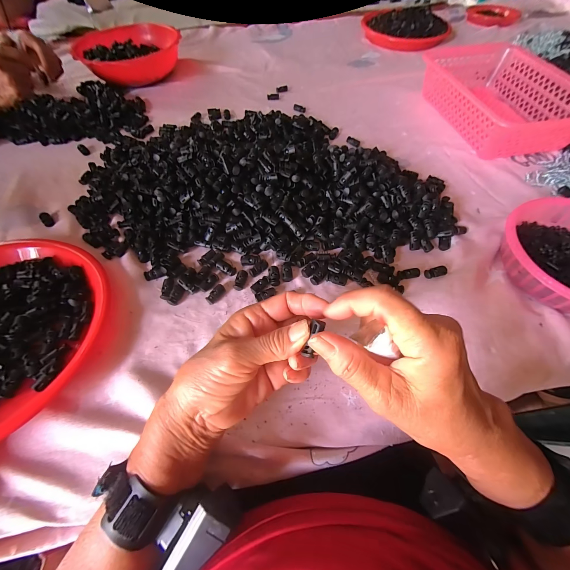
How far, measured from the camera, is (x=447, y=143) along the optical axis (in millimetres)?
476

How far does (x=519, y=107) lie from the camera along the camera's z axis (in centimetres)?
52.2

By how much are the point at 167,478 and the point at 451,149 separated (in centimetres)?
62.3

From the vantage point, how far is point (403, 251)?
366mm

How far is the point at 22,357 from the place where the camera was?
277mm

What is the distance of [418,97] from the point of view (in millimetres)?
559

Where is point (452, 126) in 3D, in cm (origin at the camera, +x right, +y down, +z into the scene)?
(32.8, -30.9, 49.9)

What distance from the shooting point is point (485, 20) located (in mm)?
766

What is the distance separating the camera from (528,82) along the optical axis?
506 millimetres

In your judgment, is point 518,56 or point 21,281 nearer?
point 21,281

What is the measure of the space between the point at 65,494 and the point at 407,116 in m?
0.764

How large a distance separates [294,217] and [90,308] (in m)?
0.281

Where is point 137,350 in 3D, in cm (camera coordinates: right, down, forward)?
(-17.2, 7.7, 29.7)

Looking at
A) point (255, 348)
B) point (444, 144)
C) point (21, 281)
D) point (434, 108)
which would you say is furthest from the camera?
point (434, 108)

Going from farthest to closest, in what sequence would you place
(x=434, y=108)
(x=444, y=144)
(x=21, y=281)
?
1. (x=434, y=108)
2. (x=444, y=144)
3. (x=21, y=281)

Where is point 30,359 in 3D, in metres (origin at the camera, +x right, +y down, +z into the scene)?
(-0.277, 0.082, 0.278)

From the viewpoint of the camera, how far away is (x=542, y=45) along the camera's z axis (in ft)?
2.129

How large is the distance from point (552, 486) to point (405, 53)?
90.8cm

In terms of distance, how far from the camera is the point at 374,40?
2.273 feet

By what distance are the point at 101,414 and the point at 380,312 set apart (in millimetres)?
291

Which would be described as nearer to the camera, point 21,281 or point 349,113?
point 21,281

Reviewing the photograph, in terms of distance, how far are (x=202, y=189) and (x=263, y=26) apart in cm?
74.1

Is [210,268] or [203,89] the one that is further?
[203,89]
